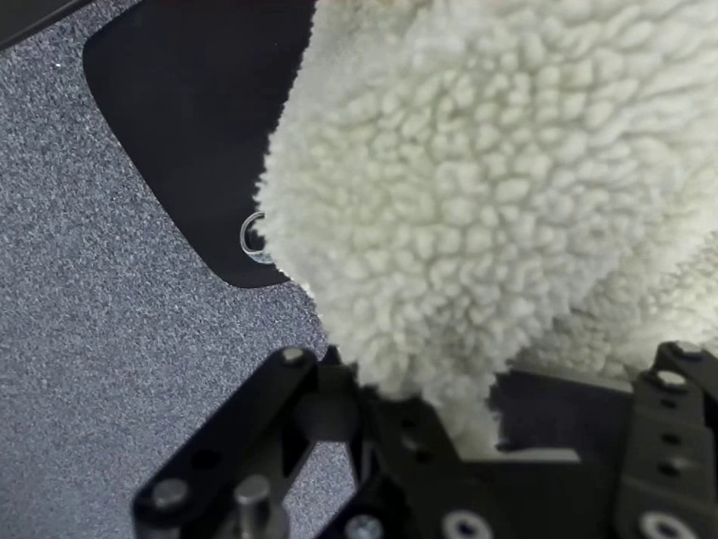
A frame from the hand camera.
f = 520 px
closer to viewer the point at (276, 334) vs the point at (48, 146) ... The point at (48, 146)
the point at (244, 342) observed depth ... 5.2 ft
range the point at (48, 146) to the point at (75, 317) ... 1.9 ft
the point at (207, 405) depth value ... 5.8 ft
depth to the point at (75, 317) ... 5.2 ft
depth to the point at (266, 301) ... 4.9 ft
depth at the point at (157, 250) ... 4.7 ft
